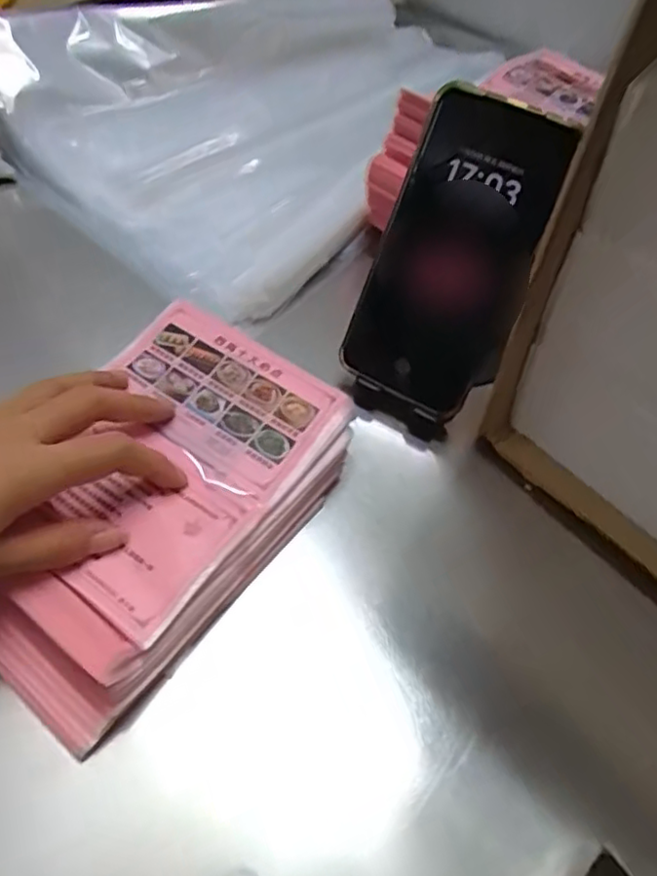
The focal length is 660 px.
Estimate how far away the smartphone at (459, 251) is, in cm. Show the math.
Edge pixels: (521, 104), (406, 403)
Physical size across the view ≈ 17.0 cm
Size in the image = √((521 − 406)² + (403 − 104)²) = 320 px
Depth = focal length × physical size ÷ size in the image = 660 × 17.0 ÷ 320 = 35.1 cm
